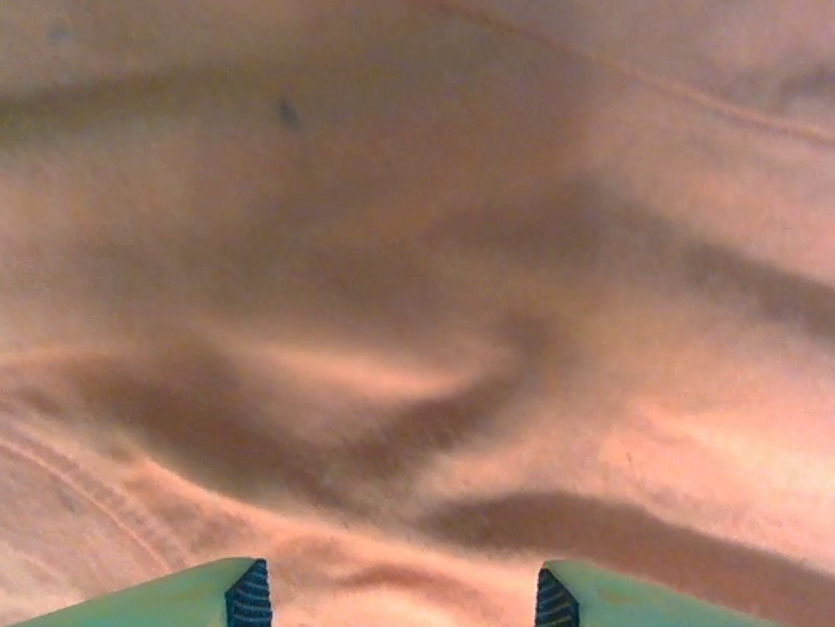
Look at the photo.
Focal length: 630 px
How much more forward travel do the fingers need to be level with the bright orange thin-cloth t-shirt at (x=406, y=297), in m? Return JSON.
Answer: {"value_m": 0.034}
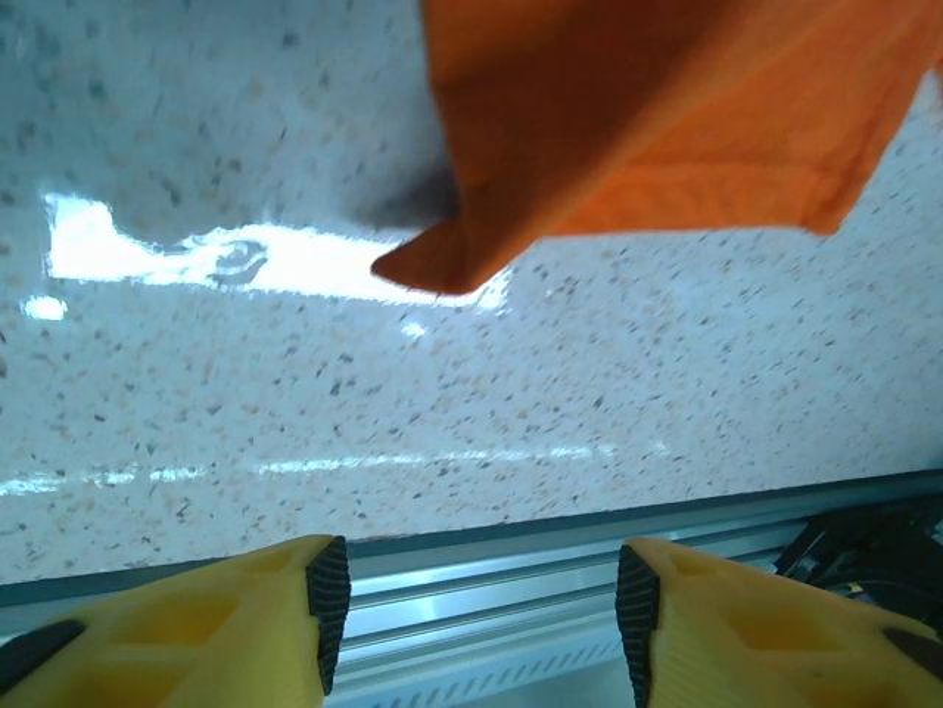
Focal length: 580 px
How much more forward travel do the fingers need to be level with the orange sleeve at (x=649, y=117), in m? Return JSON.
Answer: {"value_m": 0.062}
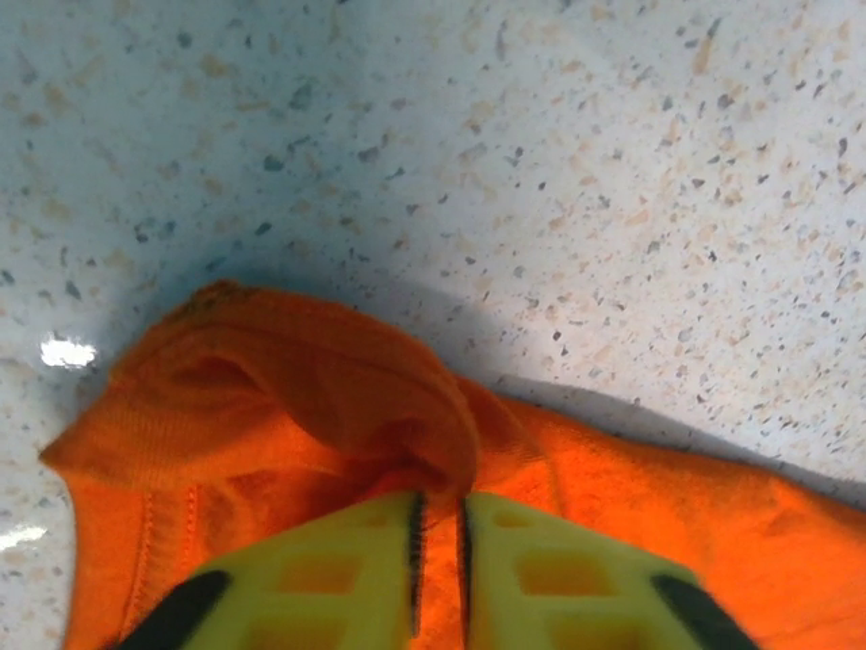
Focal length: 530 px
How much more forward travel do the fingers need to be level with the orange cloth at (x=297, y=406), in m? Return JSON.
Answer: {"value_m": 0.008}
